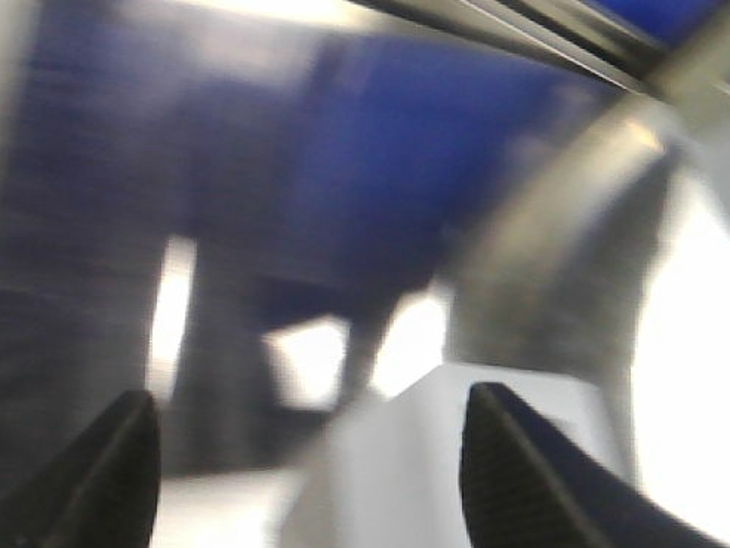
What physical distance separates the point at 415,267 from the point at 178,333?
16.2 centimetres

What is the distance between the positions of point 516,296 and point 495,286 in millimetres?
16

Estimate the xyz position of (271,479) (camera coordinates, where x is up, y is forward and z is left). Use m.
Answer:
(-0.090, 0.323, 0.041)

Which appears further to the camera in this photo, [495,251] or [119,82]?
[495,251]

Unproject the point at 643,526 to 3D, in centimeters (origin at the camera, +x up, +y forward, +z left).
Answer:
(-2.7, 8.1, -2.9)

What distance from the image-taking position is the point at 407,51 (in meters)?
0.58

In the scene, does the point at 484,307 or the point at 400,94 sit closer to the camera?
the point at 484,307

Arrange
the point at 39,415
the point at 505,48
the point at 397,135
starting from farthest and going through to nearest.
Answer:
the point at 505,48
the point at 397,135
the point at 39,415

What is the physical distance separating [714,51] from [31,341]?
0.65 meters

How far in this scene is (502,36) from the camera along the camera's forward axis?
65.8cm

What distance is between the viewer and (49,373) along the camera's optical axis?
0.30 meters

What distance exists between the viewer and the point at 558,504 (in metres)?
0.09

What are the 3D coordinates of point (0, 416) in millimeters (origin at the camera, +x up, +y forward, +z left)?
(-56, 280, 143)

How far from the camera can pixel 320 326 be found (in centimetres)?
38.5

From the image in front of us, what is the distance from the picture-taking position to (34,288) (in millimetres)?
318

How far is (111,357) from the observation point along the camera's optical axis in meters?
0.32

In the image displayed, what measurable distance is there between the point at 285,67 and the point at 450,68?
0.530 feet

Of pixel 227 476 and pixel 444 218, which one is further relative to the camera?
pixel 444 218

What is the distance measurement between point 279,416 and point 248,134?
7.22 inches

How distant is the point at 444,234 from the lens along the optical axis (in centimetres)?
47.7

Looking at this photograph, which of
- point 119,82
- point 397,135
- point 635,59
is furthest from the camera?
point 635,59

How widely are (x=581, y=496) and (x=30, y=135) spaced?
1.154 ft

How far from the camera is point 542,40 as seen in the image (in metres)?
0.68
